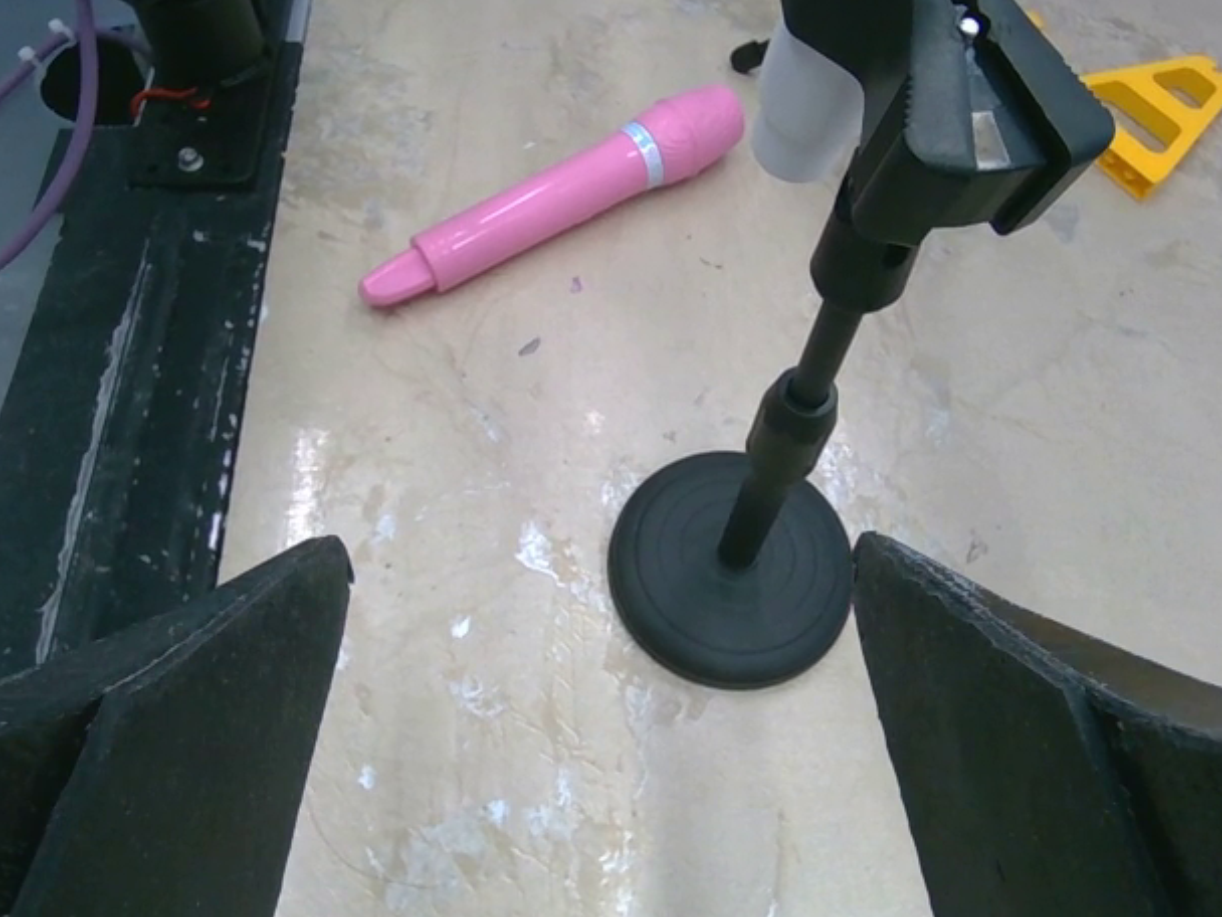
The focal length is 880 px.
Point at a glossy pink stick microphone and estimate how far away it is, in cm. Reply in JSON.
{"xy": [668, 145], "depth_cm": 47.6}
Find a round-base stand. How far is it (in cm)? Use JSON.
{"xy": [734, 628], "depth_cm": 36.9}
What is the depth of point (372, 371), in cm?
44.1
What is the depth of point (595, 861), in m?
0.338
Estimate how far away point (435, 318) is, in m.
0.458
